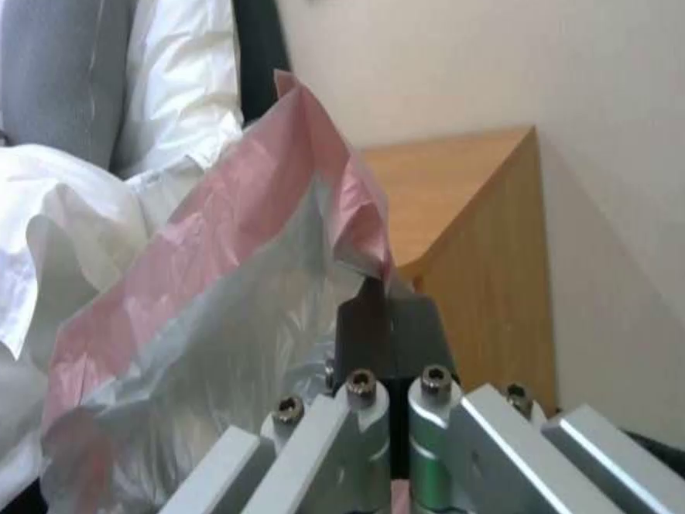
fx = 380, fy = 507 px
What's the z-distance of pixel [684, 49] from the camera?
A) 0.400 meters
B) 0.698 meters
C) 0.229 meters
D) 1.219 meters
A
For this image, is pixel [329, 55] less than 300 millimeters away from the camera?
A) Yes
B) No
B
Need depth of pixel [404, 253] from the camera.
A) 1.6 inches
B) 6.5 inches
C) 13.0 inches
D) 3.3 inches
C
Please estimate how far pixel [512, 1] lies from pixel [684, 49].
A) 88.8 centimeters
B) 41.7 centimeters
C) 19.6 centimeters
C
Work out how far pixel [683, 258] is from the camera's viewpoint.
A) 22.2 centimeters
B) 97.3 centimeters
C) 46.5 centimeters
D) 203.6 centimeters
C
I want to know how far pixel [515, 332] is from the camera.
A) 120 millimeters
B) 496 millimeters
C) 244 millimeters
B
